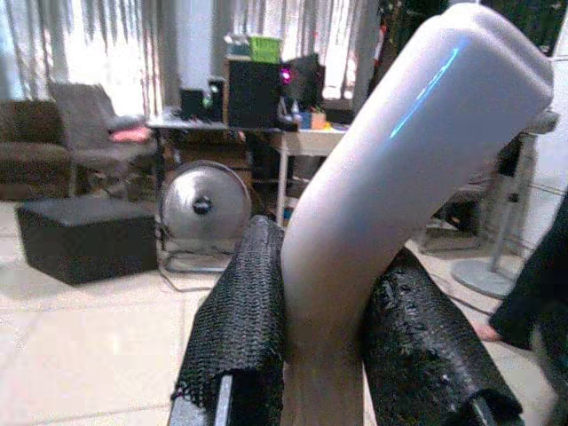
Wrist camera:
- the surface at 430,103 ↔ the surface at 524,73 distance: 0.7 in
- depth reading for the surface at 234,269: 2.8 in
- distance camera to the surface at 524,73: 2.4 in
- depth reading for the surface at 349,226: 2.5 in
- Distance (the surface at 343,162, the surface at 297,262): 0.8 in
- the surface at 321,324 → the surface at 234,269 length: 0.8 in
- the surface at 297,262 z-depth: 2.7 in
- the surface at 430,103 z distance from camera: 2.4 in
